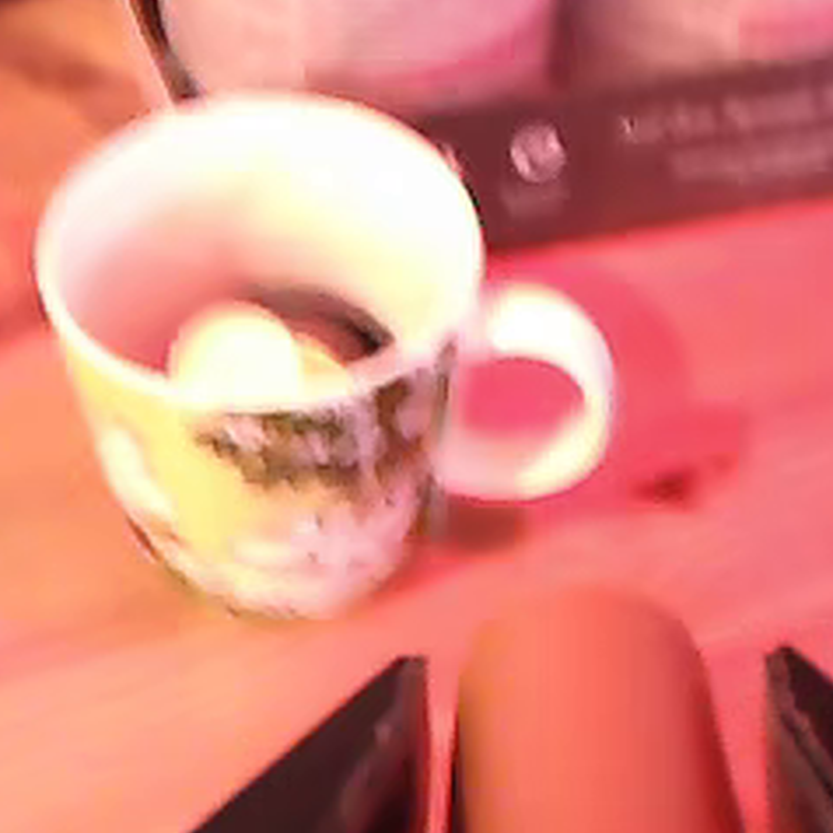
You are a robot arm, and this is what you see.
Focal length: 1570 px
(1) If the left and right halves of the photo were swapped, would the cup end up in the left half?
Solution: no
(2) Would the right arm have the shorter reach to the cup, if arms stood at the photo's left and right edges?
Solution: no
